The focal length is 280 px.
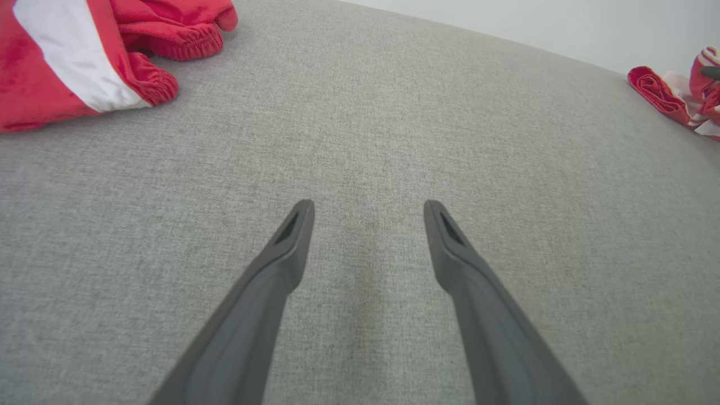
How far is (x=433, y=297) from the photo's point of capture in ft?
0.450

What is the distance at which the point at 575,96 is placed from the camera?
0.929 feet

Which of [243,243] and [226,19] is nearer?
[243,243]

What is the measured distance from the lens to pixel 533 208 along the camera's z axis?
177 mm

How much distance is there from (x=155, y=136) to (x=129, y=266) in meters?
0.075

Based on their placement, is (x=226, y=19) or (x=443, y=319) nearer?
(x=443, y=319)

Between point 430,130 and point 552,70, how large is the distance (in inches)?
9.45

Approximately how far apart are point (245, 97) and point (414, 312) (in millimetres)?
167

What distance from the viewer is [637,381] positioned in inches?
5.48

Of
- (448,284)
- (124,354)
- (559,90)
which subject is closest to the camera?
(448,284)

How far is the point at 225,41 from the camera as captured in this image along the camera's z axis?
217 mm

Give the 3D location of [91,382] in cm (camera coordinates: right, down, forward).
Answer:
(-10.4, 7.3, 9.8)

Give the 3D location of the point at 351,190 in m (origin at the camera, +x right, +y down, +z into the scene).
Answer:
(-0.005, -0.002, 0.158)

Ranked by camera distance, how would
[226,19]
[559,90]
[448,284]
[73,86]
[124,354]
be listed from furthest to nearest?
[559,90], [226,19], [73,86], [124,354], [448,284]

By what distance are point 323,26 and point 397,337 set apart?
27.3 cm

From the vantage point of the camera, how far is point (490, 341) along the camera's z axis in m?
0.058

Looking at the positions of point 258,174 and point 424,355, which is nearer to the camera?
point 424,355

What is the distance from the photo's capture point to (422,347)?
12.7 centimetres

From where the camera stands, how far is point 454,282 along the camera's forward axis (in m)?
0.077

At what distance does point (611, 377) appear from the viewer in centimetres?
13.7

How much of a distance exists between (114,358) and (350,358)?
0.313 feet

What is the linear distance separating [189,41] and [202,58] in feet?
0.062

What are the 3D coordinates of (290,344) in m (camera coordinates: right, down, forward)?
(-0.030, 0.065, 0.117)
